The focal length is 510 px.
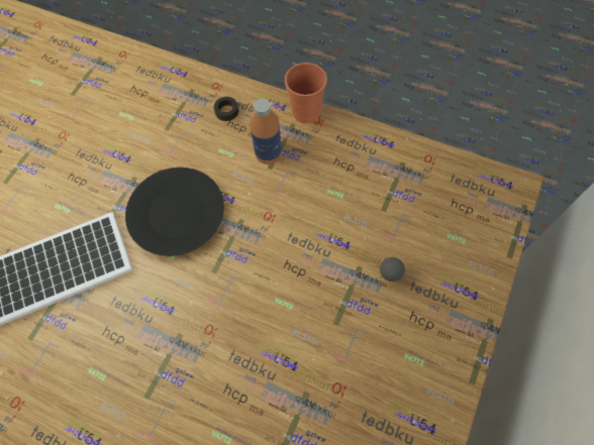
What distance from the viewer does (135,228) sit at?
974mm

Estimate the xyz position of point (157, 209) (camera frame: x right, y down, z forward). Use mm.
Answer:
(-275, -26, 1001)

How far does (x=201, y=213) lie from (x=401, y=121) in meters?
1.361

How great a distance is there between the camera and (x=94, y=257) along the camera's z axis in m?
0.947

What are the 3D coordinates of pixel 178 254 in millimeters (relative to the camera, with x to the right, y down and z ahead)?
(-220, 60, 945)

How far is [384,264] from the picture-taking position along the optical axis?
90.6cm

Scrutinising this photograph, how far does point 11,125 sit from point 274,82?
4.326ft

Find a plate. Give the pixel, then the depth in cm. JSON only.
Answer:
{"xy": [174, 211], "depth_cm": 99.8}

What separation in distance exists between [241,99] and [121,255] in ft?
1.390

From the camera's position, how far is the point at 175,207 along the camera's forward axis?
3.287 feet

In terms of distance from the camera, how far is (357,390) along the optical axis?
85.2 cm

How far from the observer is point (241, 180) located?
3.375 feet

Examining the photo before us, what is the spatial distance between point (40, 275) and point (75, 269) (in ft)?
0.208

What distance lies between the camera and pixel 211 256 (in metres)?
0.960

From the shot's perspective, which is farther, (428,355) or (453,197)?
(453,197)

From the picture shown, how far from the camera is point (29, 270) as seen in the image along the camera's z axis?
0.939m

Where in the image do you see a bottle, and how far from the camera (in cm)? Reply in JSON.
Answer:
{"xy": [266, 133], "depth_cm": 94.4}

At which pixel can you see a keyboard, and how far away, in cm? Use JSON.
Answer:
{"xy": [42, 273], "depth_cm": 93.6}

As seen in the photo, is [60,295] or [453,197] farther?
[453,197]
